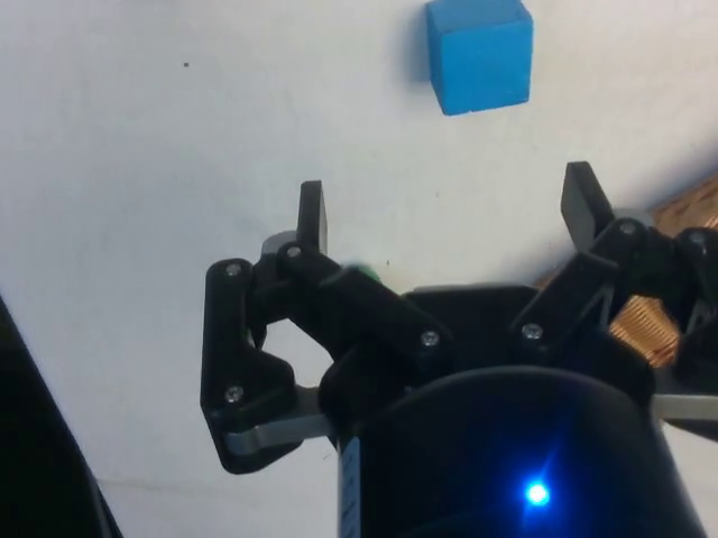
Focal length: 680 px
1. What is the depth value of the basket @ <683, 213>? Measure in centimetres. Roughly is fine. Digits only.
48
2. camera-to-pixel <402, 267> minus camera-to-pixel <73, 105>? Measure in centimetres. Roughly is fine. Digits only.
10
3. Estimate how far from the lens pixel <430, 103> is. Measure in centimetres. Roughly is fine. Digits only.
44
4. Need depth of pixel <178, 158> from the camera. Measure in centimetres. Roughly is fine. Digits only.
45
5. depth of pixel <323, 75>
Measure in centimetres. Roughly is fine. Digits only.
42
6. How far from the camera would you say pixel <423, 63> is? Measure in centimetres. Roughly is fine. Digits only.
42
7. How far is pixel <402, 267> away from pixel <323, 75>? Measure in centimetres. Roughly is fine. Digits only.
17
